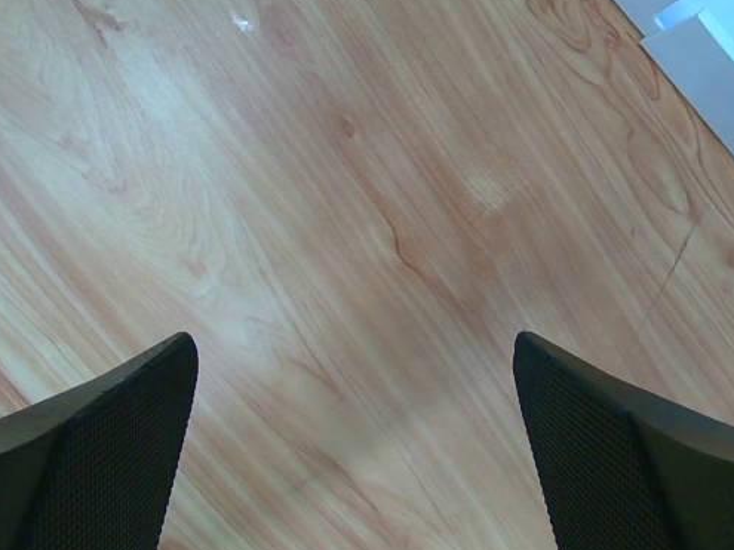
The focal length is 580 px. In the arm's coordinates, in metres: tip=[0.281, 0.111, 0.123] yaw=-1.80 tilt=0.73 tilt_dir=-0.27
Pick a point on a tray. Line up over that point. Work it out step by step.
Tray: pixel (721, 68)
Where the gripper would land: (349, 284)
Gap right in the image ≈ 0.136 m
Gap up in the image ≈ 0.084 m
Image right, in the arm's axes = (cos(yaw), sin(yaw)) = (cos(-1.80), sin(-1.80)) = (-0.227, -0.974)
Image up, in the arm's axes = (-sin(yaw), cos(yaw)) = (0.974, -0.227)
Move = gap right × image right + gap up × image up = 0.136 × (-0.227, -0.974) + 0.084 × (0.974, -0.227) = (0.051, -0.152) m
Target = tip + move = (0.281, 0.111) + (0.051, -0.152) = (0.332, -0.041) m
Distance to move = √(0.051² + (-0.152)²) = 0.160 m
Lined up before moving (within 0.02 m)? 0.160 ≥ 0.02, so no
